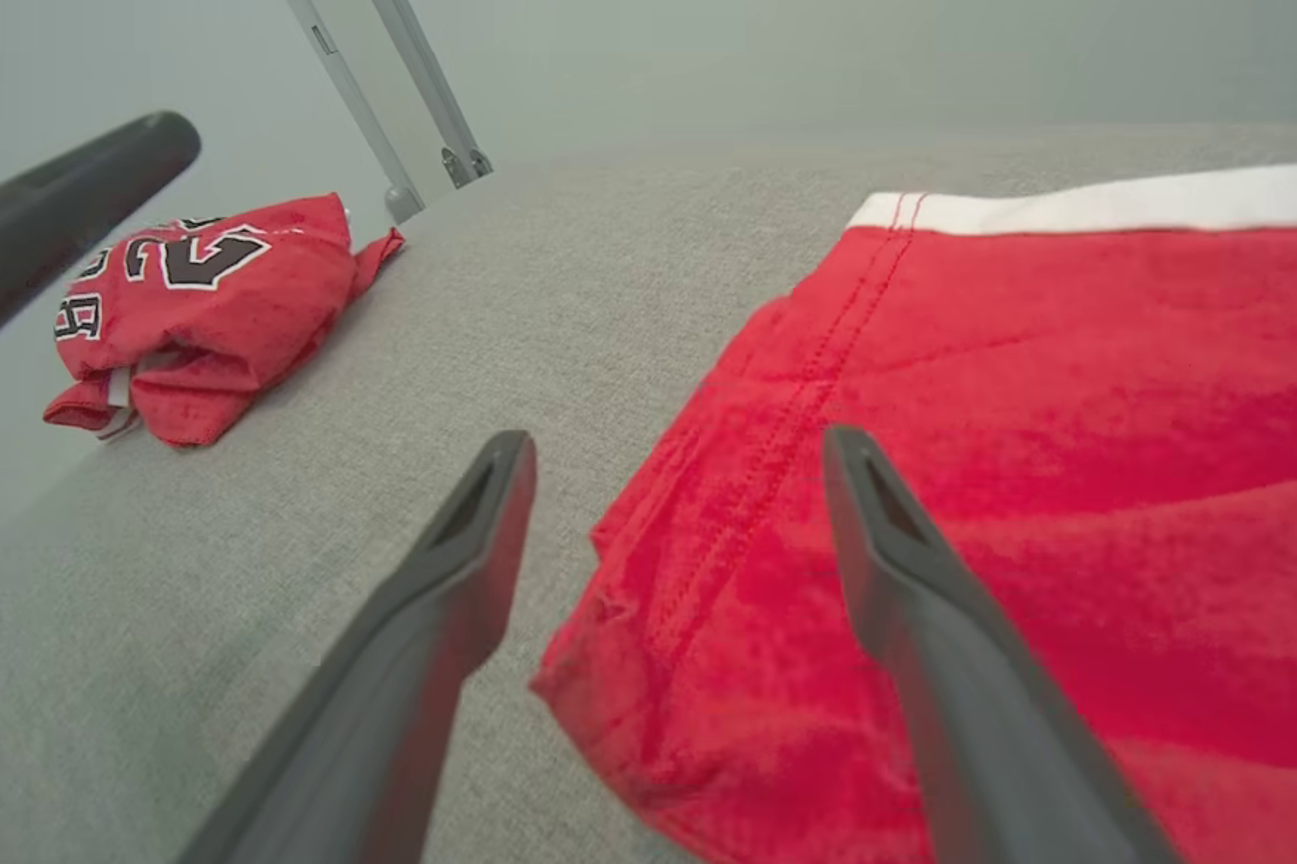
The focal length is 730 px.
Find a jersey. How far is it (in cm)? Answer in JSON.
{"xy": [194, 306], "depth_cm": 33.2}
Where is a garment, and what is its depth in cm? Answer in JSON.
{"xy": [1182, 454], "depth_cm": 11.7}
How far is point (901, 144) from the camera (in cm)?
35.0
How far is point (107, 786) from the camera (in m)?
0.22
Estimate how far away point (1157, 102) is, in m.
0.54
